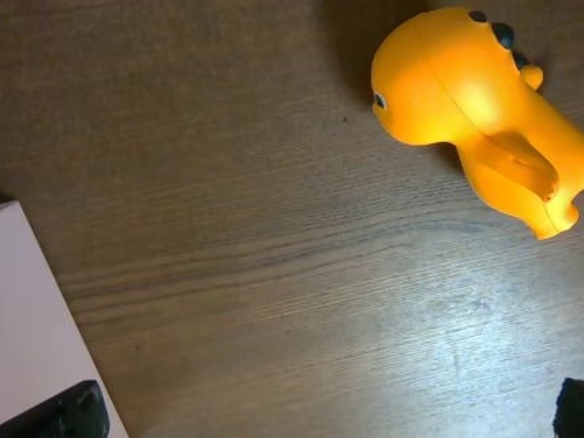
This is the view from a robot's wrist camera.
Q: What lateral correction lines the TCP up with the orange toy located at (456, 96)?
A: 6.1 centimetres right
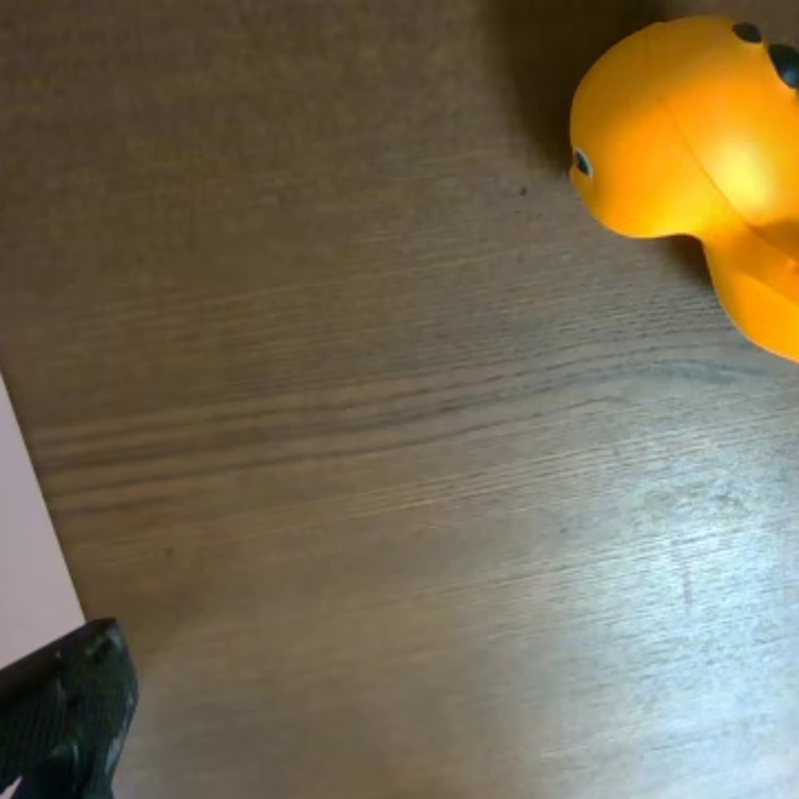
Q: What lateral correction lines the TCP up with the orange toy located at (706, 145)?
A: 6.1 centimetres right
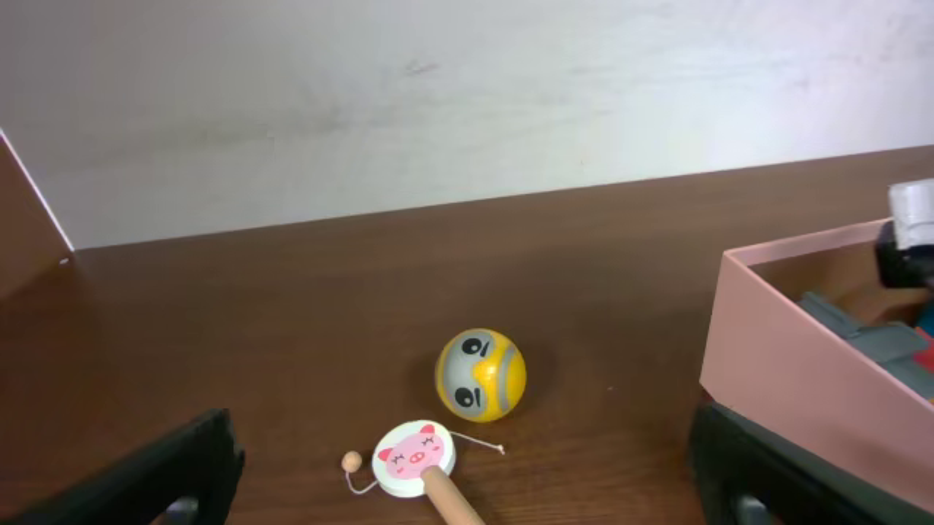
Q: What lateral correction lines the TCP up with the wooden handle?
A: 1.2 centimetres left
